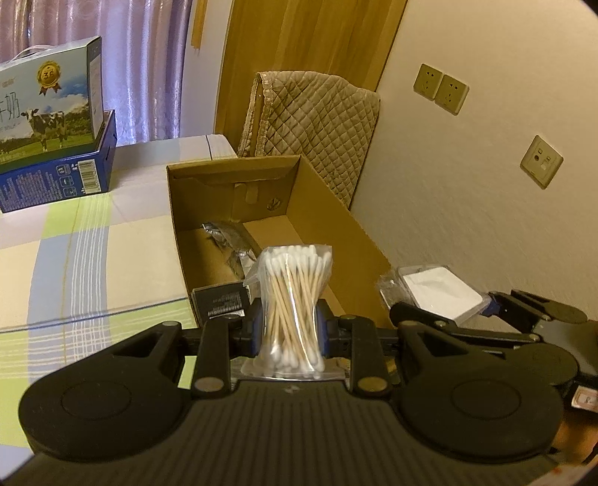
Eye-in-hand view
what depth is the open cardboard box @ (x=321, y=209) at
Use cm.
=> 41.1
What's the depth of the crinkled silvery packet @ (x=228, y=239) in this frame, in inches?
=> 14.7
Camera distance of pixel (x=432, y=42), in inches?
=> 22.1
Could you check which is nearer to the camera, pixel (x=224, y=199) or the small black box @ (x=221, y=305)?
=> small black box @ (x=221, y=305)
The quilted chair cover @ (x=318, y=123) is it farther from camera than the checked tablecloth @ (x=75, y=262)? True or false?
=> True
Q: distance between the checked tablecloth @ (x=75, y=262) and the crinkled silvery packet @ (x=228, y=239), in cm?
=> 26.0
